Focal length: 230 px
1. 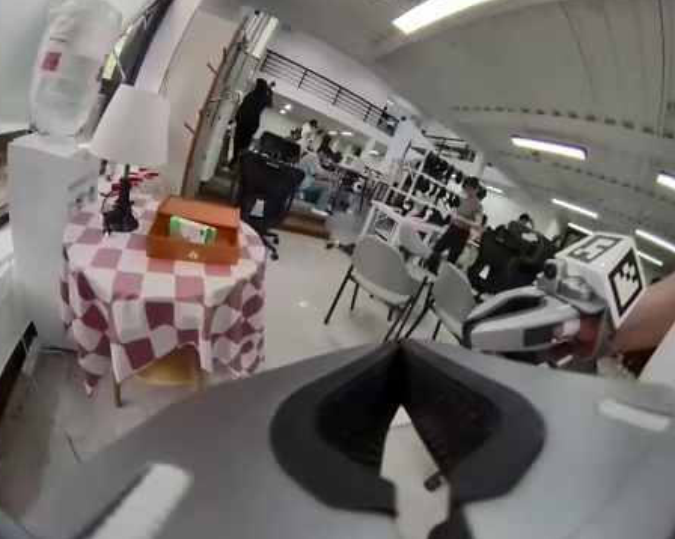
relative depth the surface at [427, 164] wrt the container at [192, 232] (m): 2.66
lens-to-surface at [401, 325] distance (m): 1.67
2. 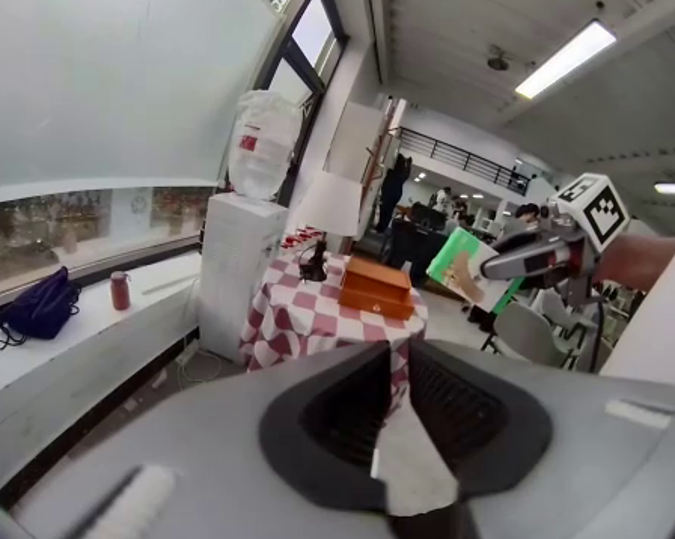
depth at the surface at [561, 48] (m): 0.59
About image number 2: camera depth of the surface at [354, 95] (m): 2.02
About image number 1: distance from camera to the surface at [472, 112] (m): 2.88
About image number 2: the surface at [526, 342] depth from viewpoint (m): 0.99
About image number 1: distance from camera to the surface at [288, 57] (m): 3.21
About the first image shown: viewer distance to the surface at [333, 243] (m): 3.14
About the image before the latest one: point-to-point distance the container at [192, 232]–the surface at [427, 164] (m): 3.61
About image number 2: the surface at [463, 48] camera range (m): 1.43
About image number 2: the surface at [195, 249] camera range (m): 1.41
